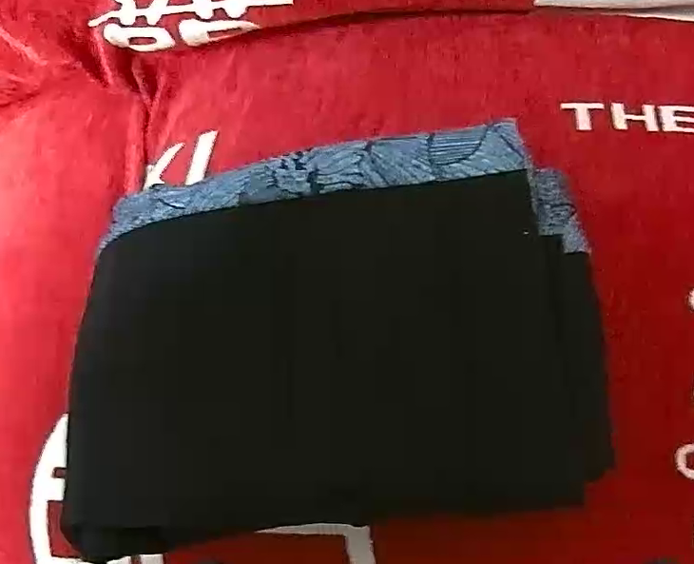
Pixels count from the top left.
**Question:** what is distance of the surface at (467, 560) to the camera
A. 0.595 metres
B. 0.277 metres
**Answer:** B

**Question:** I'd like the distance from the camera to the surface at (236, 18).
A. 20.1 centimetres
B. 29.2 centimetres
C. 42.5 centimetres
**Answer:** C

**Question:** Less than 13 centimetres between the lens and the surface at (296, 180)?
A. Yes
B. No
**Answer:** B

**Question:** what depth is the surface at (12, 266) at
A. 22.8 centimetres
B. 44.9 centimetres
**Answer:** B

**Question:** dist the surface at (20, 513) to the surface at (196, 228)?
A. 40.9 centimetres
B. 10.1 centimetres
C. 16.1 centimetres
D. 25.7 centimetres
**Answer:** D

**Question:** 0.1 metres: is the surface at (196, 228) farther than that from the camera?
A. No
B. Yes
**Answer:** B

